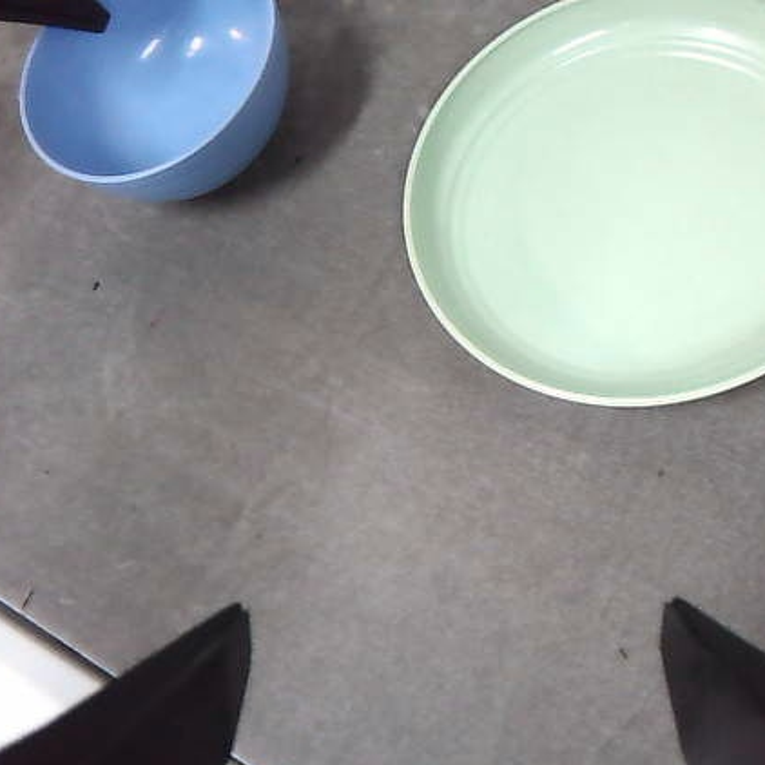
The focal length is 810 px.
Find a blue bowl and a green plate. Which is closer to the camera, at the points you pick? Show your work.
Blue bowl: pixel (156, 107), depth ≈ 43.7 cm
Green plate: pixel (655, 185), depth ≈ 36.2 cm
Comparison: 36.2 < 43.7
Closer: green plate
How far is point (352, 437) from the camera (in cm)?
36.3
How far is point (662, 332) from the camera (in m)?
0.341
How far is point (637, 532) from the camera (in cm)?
32.2
